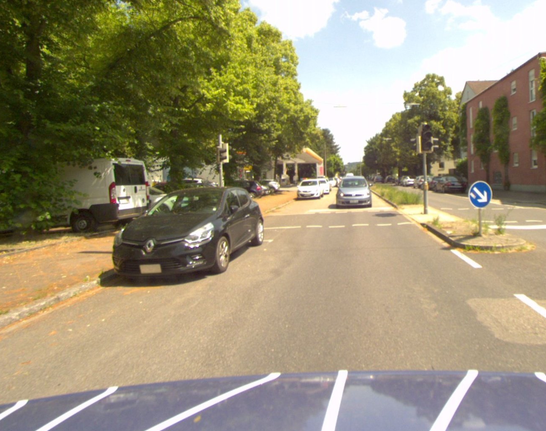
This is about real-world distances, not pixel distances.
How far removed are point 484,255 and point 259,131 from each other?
69.4 feet

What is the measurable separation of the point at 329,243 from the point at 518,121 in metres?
24.4

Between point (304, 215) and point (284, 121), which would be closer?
point (304, 215)

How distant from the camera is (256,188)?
29450mm

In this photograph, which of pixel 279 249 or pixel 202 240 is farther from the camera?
pixel 279 249

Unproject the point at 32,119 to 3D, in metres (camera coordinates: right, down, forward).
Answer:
(-5.63, -2.37, 10.38)

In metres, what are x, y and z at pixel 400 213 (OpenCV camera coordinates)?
(5.65, -0.05, 15.97)

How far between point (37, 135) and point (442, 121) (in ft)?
171

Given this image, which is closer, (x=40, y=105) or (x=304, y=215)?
(x=40, y=105)

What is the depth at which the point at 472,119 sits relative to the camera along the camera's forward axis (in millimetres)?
35466

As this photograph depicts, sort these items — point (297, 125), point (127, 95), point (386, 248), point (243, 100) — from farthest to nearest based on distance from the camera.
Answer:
point (297, 125) > point (243, 100) > point (127, 95) > point (386, 248)

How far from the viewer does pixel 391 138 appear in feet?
230

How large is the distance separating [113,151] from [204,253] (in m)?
7.10

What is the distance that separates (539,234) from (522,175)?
65.2 ft

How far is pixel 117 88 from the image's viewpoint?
43.1 feet

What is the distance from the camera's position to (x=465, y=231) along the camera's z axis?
960cm

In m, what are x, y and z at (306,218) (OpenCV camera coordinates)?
(1.52, 0.12, 15.81)

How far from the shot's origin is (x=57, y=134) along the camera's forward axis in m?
9.88

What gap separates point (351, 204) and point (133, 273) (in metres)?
13.8

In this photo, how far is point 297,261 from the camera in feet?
25.8

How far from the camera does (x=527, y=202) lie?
19.7m

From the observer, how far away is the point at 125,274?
21.2 ft

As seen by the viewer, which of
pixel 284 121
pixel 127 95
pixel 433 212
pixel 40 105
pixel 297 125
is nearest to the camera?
pixel 40 105
